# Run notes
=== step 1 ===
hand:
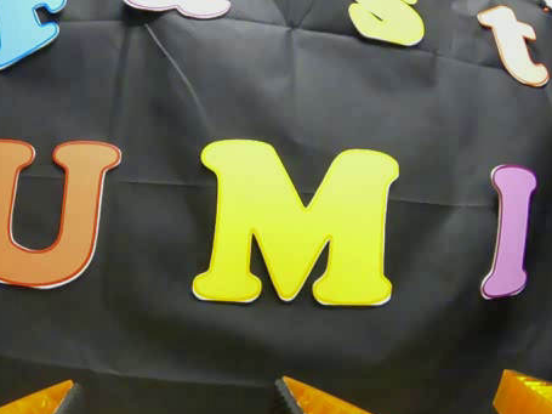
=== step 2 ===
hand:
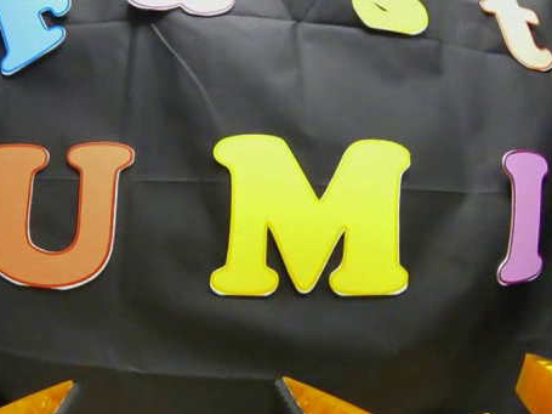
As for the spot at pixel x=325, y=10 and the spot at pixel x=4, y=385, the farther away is the spot at pixel x=325, y=10.
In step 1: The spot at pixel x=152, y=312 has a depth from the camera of 56.5 cm.
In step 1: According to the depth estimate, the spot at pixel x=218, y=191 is 61.3 cm from the camera.
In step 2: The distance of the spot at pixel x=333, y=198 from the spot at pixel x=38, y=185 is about 50.5 cm.
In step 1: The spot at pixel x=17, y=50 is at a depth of 58.1 cm.
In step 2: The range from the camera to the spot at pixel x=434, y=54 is 72.6 cm.
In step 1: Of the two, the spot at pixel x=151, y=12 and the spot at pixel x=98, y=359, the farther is the spot at pixel x=151, y=12.
